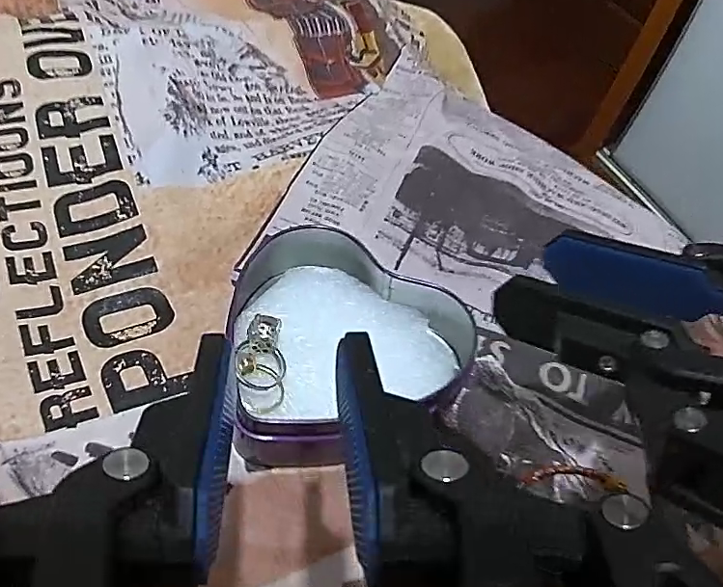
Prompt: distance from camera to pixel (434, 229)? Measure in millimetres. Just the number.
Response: 316

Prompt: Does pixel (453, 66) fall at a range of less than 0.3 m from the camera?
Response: nope

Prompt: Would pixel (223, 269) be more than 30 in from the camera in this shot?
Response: nope

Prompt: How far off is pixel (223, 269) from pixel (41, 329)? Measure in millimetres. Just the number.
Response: 90

